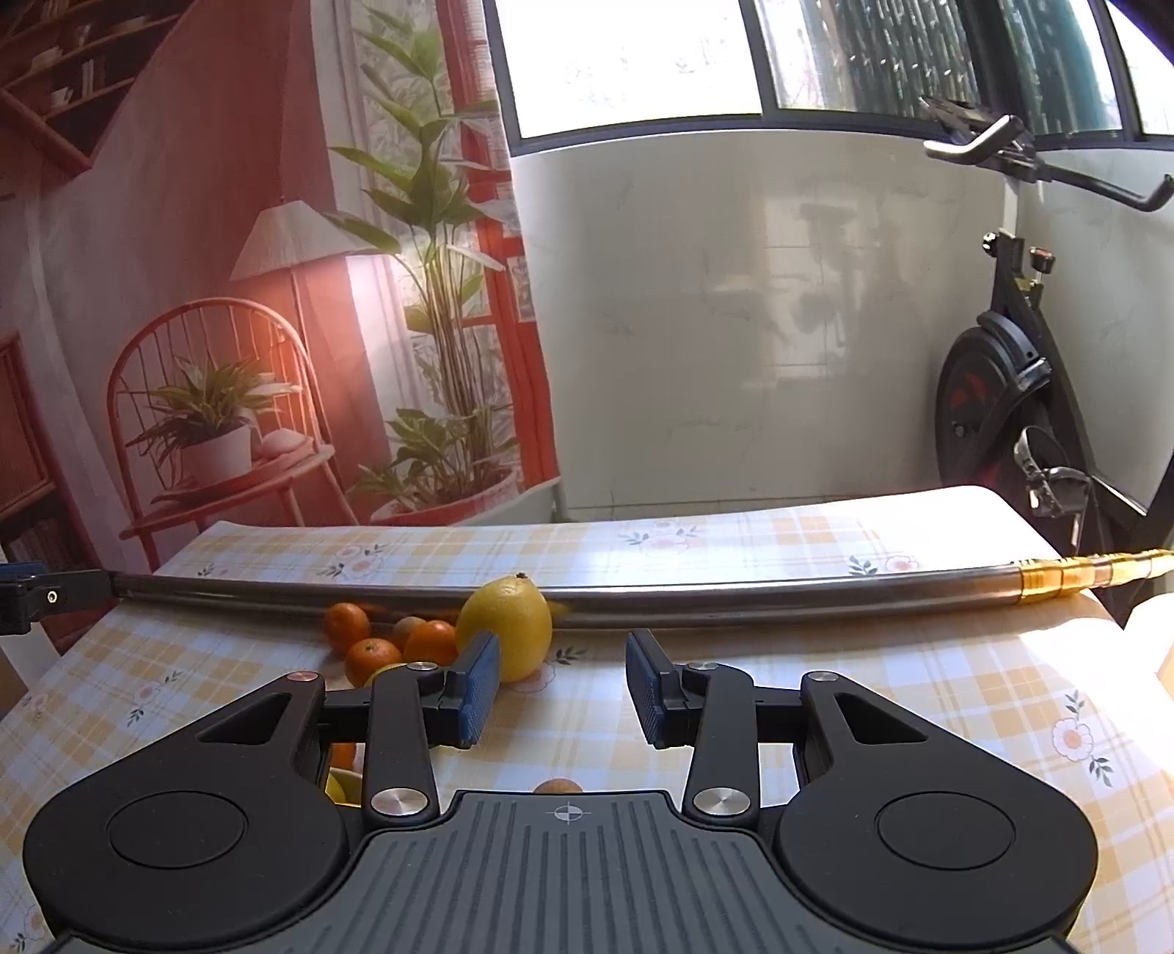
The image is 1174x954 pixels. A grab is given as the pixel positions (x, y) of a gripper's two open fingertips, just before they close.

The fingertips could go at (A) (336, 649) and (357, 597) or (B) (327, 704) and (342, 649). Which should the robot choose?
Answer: A

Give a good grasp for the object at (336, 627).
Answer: [[335, 647], [351, 599]]

